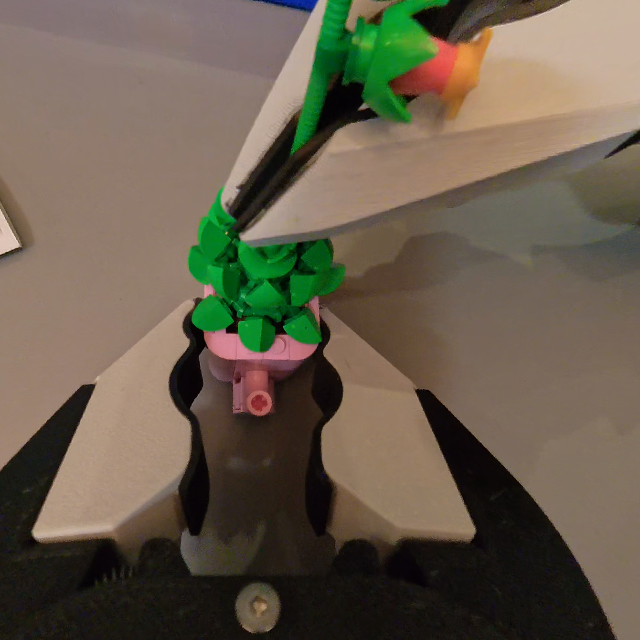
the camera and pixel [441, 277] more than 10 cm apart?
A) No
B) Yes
B) Yes
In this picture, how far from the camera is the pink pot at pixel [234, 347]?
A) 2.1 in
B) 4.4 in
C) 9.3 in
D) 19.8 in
B) 4.4 in
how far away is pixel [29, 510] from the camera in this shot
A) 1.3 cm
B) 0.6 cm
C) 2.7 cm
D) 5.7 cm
D) 5.7 cm
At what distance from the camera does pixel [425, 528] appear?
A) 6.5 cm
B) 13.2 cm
A) 6.5 cm
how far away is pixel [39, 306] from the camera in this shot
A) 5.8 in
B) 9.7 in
A) 5.8 in
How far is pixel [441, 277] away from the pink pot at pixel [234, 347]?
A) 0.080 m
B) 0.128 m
B) 0.128 m
